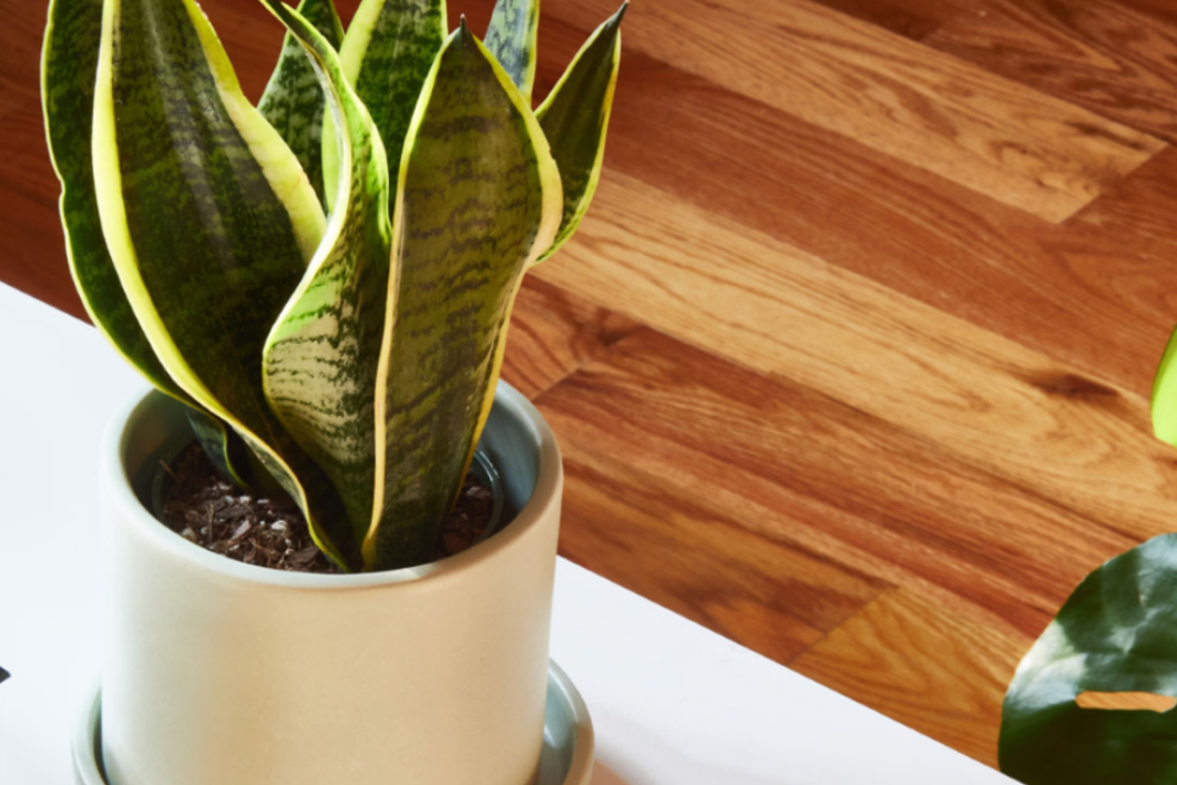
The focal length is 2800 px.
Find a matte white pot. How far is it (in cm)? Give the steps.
Location: (328, 675)
Edge pixels: (105, 687), (544, 663)
Apparent span = sqrt((544 - 105)^2 + (687 - 663)^2) = 440 px
Physical span ≈ 13.0 cm
Distance = focal length * physical span / apparent span = 2800 * 13.0 / 440 = 82.7 cm
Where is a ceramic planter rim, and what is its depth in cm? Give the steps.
Location: (320, 579)
Edge pixels: (121, 511), (552, 508)
Apparent span = sqrt((552 - 121)^2 + (511 - 508)^2) = 431 px
Physical span ≈ 12.5 cm
Distance = focal length * physical span / apparent span = 2800 * 12.5 / 431 = 81.2 cm
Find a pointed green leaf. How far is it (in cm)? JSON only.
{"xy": [198, 209], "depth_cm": 81.0}
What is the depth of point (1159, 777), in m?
1.155
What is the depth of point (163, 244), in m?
0.800
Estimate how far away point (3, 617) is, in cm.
99.5
